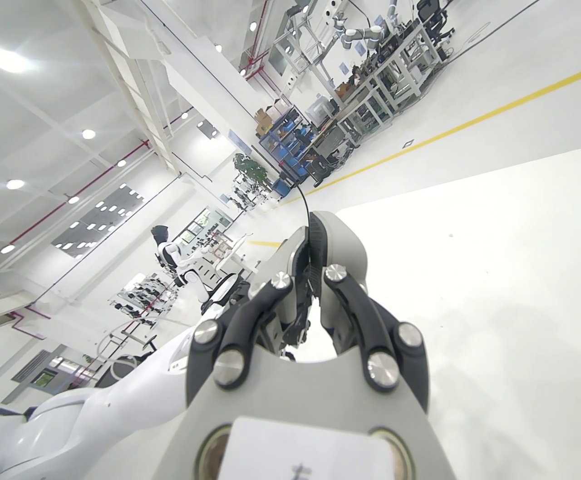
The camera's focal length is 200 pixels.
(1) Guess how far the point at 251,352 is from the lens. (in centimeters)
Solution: 6.7 centimeters
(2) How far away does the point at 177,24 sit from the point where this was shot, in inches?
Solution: 160.3 inches
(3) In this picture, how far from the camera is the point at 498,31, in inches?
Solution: 112.6 inches
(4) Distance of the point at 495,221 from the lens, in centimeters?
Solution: 36.0 centimeters
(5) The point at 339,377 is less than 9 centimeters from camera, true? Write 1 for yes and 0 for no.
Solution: 1
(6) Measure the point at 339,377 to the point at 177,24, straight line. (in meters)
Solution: 6.290 meters
